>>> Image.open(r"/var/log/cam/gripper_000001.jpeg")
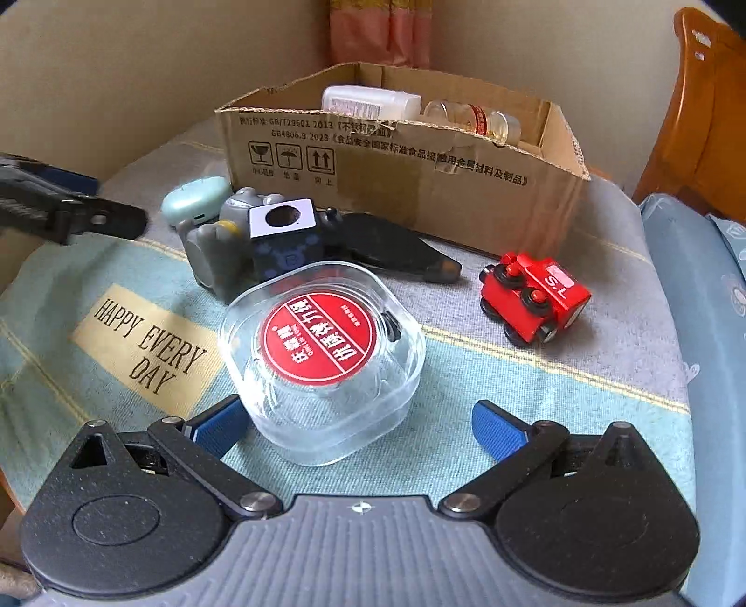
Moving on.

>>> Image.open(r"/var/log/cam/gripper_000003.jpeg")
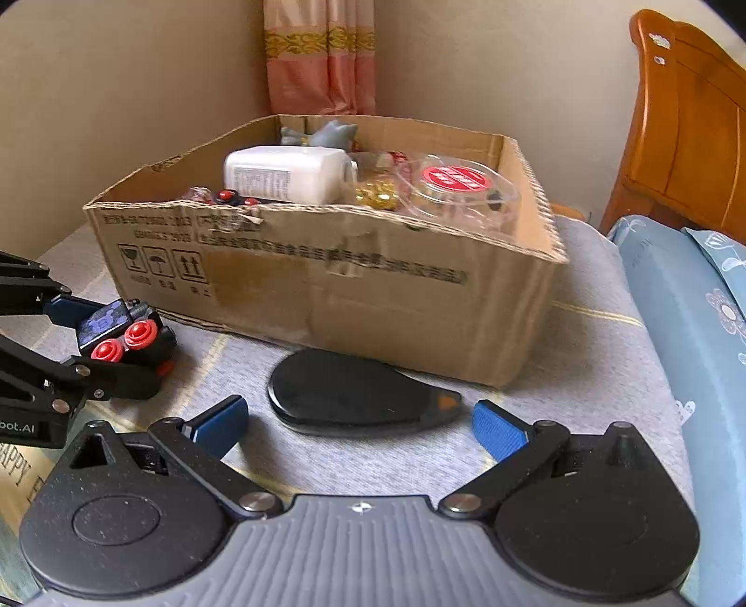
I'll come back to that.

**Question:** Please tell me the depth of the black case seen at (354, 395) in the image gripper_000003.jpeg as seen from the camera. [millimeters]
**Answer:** 147 mm

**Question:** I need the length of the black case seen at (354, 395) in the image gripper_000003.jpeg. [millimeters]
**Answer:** 89 mm

